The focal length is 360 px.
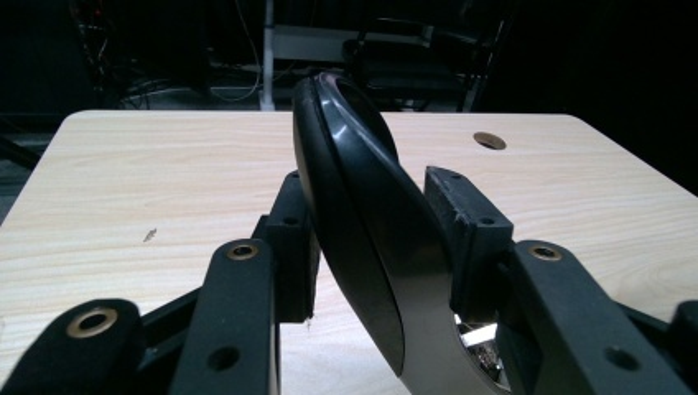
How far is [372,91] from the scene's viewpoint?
1205mm

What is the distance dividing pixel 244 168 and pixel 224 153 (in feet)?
0.115

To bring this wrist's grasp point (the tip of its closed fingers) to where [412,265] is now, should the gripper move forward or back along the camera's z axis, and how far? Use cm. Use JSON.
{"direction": "back", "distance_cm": 3.2}

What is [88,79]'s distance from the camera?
124.1 centimetres

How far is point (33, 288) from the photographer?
0.247 m

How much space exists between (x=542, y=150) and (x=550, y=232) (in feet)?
0.639

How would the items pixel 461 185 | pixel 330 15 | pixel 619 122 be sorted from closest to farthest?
pixel 461 185 → pixel 619 122 → pixel 330 15

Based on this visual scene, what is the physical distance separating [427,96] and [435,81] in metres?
0.057

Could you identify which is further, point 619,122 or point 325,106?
point 619,122

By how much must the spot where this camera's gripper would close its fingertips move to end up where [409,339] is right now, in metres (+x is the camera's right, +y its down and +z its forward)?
(0.005, 0.030, -0.020)

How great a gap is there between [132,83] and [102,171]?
64.02 inches

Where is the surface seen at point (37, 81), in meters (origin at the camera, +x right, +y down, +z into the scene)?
(-1.043, -0.389, 1.189)

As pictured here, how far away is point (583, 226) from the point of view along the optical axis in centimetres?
40.6

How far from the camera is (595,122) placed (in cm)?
120.0

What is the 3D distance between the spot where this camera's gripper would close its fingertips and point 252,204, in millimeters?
254

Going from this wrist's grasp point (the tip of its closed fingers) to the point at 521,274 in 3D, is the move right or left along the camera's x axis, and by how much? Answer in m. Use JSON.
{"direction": "right", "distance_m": 0.023}

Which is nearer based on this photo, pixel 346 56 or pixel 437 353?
pixel 437 353

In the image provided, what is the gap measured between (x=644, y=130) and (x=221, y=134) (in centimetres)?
121.2

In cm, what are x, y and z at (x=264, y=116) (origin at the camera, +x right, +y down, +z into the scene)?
(-11.1, -10.8, 47.6)

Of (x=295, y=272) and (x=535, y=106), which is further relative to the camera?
(x=535, y=106)

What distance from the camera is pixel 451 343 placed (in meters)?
0.091

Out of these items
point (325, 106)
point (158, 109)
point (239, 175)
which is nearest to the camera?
point (325, 106)

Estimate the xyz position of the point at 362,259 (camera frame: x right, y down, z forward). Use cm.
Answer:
(0.4, 1.4, 8.1)

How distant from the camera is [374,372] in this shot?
24.2 centimetres

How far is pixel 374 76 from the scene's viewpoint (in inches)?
46.69

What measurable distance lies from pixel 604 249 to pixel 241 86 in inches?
72.47

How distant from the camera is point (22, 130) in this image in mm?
1215
